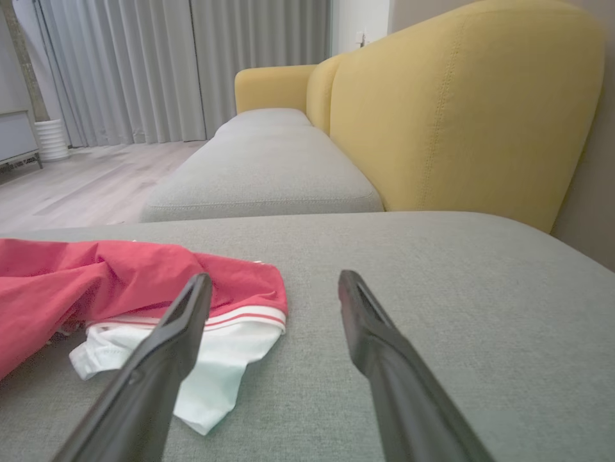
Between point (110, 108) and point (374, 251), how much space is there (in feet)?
13.65

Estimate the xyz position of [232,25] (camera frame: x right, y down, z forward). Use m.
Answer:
(-0.793, -2.143, 3.375)

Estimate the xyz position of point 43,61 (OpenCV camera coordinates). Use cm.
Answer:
(-276.4, -179.6, 308.3)

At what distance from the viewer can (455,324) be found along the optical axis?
0.879ft

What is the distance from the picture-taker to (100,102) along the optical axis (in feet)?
11.32

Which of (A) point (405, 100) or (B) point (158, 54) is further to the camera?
(B) point (158, 54)

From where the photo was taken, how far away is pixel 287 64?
11.751 feet

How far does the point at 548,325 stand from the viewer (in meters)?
0.27

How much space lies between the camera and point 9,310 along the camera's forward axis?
0.19 meters

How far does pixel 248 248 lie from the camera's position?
1.208 ft

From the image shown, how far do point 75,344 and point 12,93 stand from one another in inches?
150.10

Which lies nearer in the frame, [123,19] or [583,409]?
[583,409]

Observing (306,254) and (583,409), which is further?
(306,254)

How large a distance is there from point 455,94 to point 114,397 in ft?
2.13

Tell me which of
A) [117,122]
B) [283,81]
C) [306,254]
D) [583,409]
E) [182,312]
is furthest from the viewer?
[117,122]

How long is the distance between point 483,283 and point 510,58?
0.43 m

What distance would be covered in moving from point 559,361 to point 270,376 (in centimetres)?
21.2

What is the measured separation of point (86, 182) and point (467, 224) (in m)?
2.50

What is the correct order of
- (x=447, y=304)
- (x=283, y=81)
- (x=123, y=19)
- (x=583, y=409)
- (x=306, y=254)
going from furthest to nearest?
(x=123, y=19) > (x=283, y=81) > (x=306, y=254) > (x=447, y=304) > (x=583, y=409)

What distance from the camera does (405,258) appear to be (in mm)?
362

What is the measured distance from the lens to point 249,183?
2.390 feet

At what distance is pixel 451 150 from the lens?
0.61m

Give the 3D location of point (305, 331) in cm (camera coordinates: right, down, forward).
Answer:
(-0.2, 8.1, 25.0)
